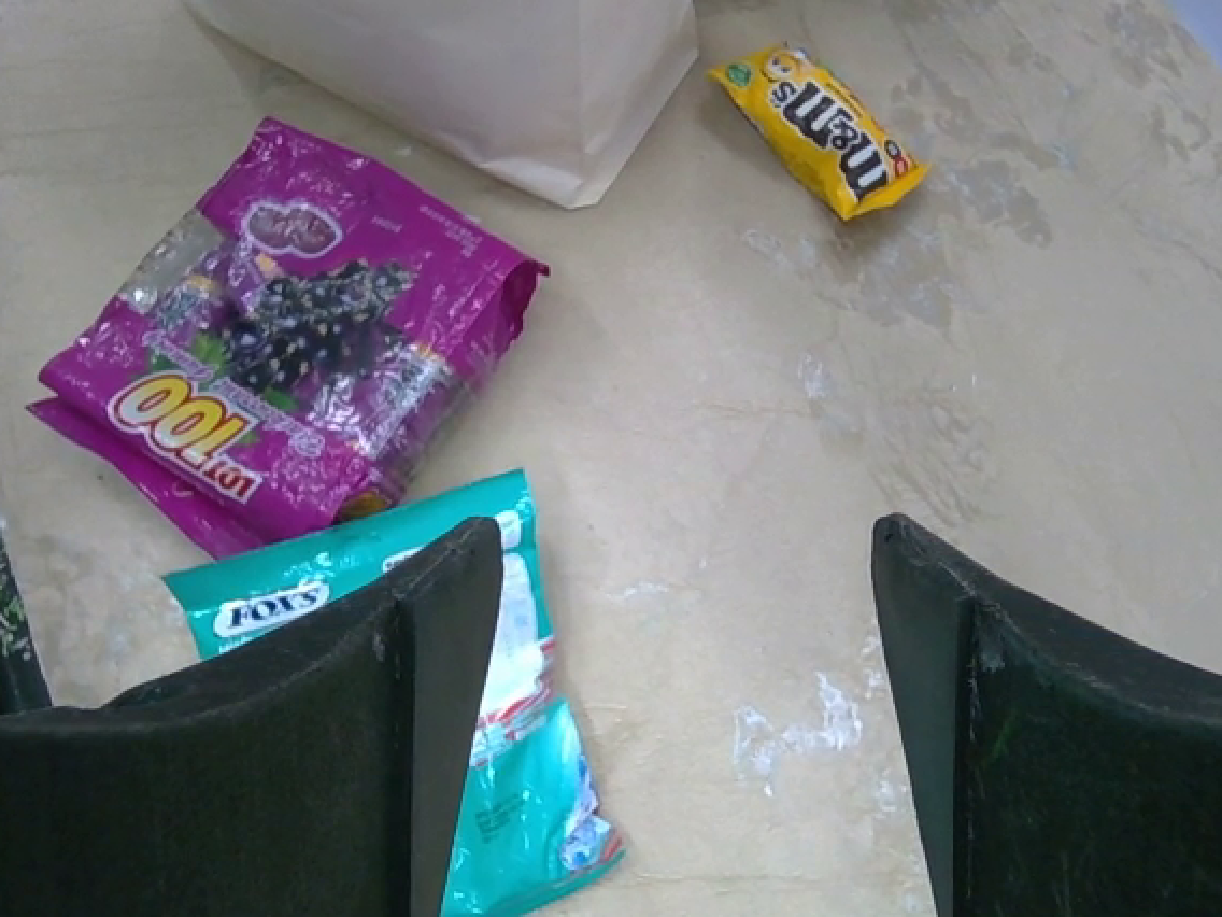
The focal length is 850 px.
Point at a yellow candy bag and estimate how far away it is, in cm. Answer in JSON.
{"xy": [833, 145], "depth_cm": 43.3}
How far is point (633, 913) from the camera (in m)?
0.33
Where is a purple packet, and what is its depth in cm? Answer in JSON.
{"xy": [270, 377], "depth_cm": 33.5}
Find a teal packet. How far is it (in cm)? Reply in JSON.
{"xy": [532, 840], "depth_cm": 31.4}
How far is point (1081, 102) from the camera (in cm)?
49.9
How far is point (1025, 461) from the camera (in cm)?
41.7
